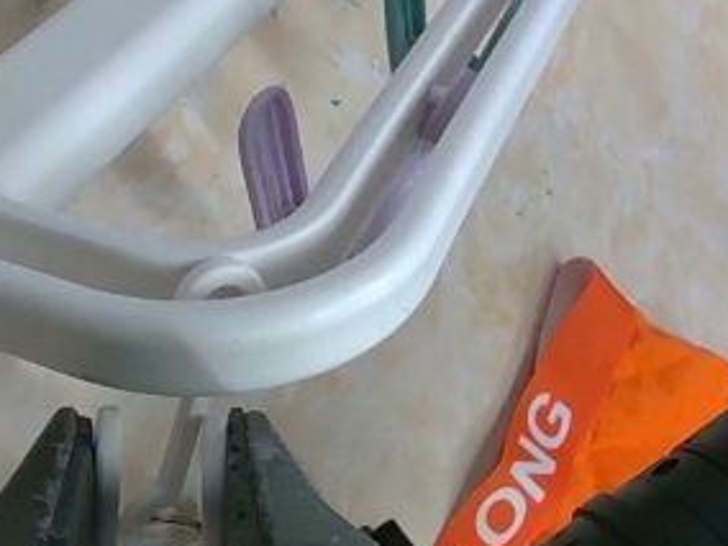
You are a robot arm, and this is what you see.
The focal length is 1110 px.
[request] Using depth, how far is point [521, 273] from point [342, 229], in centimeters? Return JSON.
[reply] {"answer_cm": 27.6}
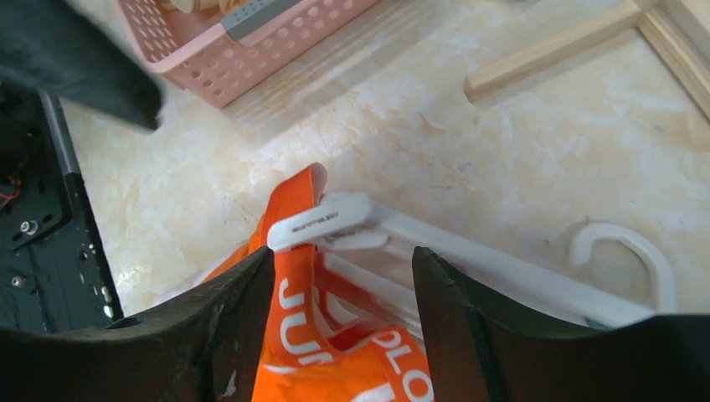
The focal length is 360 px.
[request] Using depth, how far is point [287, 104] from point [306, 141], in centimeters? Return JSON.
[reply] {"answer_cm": 4.1}
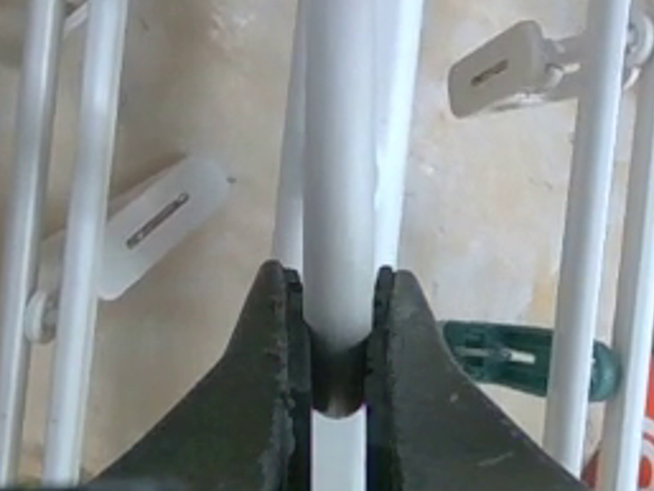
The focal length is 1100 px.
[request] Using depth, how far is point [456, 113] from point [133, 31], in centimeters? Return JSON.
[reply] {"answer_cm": 9.0}
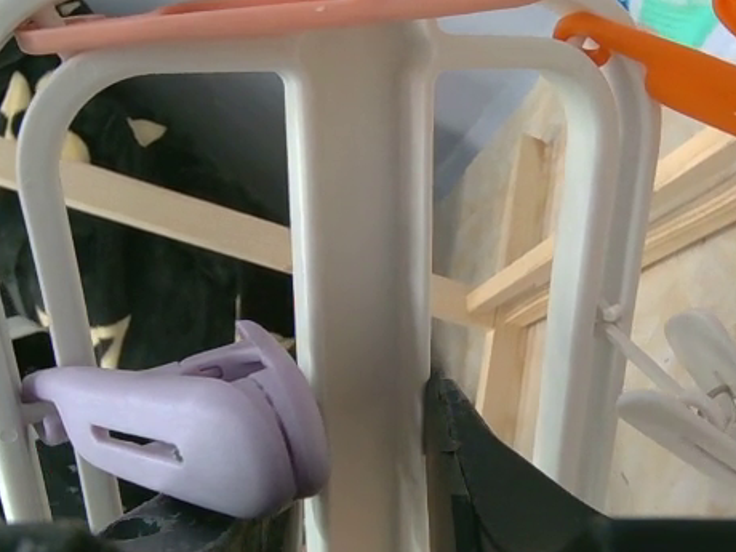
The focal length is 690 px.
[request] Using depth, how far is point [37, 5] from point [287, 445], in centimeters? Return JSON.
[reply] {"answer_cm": 7.3}
